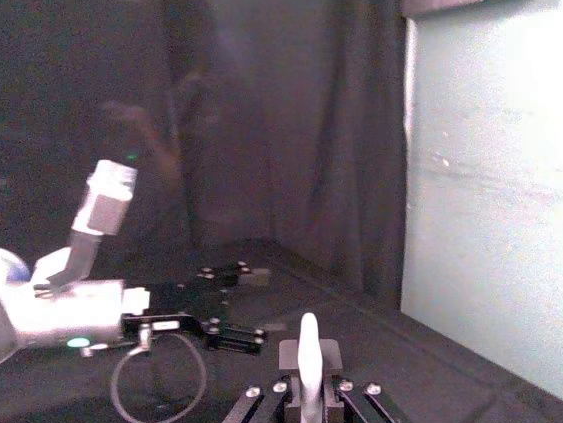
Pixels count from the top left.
Operator: need distance the surface at (55, 287) to the surface at (54, 194)
(in meters)
Robot: 0.461 m
Operator: Is it the surface at (489, 418) or the surface at (154, 359) that's farther from the camera?
Robot: The surface at (154, 359)
Operator: Estimate how far from the lens the surface at (116, 222) is. (in meters)
Robot: 0.293 m
Operator: how far away is the surface at (216, 141) from the camera in this shot
(in meters)
Robot: 0.808 m
Operator: Determine whether the surface at (54, 194) is positioned farther from the camera than the surface at (226, 278). (Y/N)
Robot: Y
Operator: Find the distance between the surface at (55, 287) and the camera. (in meters)
Robot: 0.334 m
